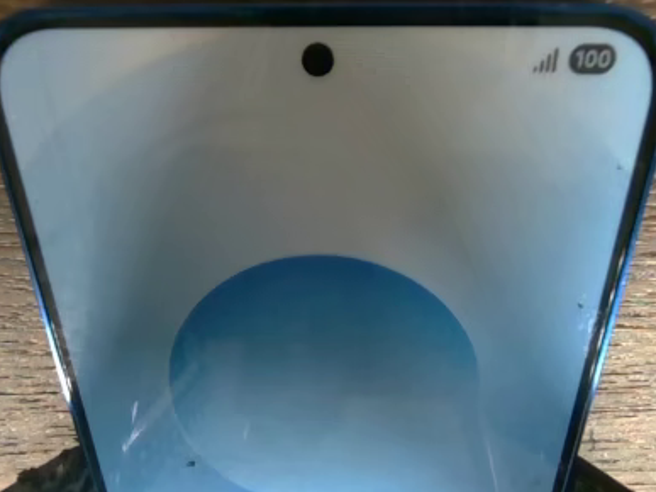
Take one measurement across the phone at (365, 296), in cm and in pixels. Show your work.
Actual size ≈ 7.7 cm
Edges: (38, 296), (619, 296)
Apparent size = 619 − 38 = 581 px
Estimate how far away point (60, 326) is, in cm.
7.5
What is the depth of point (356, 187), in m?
0.07
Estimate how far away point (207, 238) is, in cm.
6.9
